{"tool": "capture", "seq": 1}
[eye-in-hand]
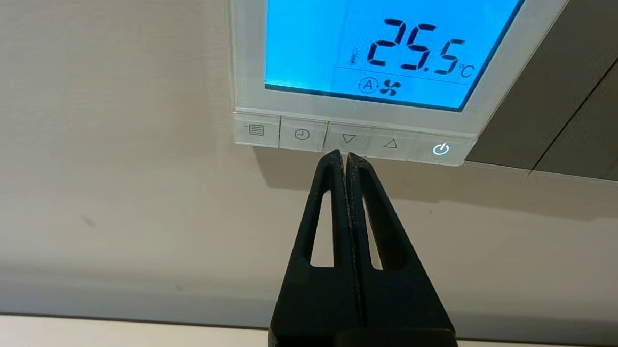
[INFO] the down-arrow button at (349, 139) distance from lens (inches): 4.9
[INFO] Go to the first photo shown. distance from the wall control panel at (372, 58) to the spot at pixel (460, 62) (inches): 1.1
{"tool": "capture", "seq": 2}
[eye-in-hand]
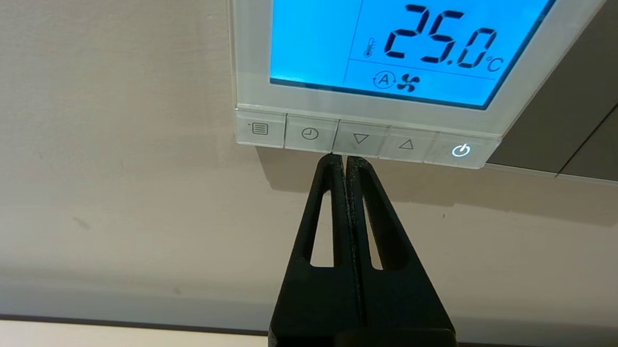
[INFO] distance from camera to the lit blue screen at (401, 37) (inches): 3.5
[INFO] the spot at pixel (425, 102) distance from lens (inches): 4.1
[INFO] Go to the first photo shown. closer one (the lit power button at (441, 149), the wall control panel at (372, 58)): wall control panel
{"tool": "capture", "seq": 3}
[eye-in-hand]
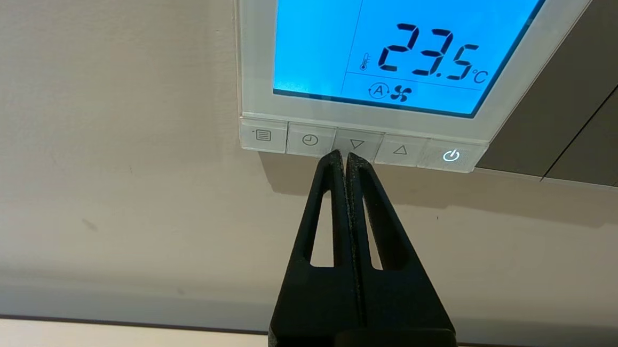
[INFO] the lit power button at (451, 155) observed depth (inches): 4.9
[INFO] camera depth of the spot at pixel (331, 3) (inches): 3.5
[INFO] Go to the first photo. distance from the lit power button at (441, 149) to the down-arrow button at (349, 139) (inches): 1.4
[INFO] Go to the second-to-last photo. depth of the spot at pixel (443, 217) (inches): 6.9
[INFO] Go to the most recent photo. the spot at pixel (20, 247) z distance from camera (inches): 8.6
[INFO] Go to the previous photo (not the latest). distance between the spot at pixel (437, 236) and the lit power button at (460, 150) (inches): 3.4
